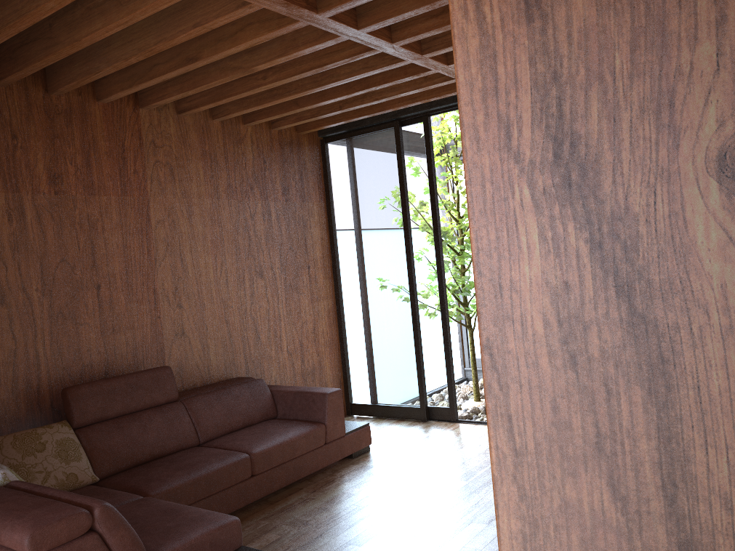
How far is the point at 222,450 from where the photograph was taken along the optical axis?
3465mm

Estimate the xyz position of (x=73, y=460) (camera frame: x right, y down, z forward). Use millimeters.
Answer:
(-1382, 869, 3049)

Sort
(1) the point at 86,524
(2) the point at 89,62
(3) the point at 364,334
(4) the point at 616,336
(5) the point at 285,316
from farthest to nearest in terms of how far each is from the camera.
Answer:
1. (3) the point at 364,334
2. (5) the point at 285,316
3. (2) the point at 89,62
4. (1) the point at 86,524
5. (4) the point at 616,336

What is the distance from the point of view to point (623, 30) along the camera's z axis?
256 millimetres

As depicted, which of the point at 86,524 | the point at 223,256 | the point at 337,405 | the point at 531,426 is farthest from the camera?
the point at 223,256

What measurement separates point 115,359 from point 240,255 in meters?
1.15

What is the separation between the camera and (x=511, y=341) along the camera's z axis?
11.6 inches

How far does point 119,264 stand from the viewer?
3740mm

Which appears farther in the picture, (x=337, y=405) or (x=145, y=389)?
(x=337, y=405)

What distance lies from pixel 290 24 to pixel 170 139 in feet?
5.21

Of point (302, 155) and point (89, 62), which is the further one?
point (302, 155)

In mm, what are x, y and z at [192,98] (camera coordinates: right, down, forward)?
(-1094, -1106, 4052)

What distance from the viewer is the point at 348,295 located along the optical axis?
5.22 m

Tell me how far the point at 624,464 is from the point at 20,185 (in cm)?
362

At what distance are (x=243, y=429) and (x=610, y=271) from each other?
3815mm

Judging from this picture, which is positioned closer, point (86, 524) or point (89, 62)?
point (86, 524)

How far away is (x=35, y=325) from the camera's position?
3.33 metres

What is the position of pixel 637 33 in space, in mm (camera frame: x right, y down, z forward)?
(107, -96, 253)

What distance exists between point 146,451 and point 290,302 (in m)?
1.75

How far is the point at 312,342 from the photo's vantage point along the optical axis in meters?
5.03

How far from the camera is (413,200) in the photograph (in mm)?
4850

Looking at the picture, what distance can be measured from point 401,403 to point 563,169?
4832 mm

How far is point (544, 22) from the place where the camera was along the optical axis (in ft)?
0.90
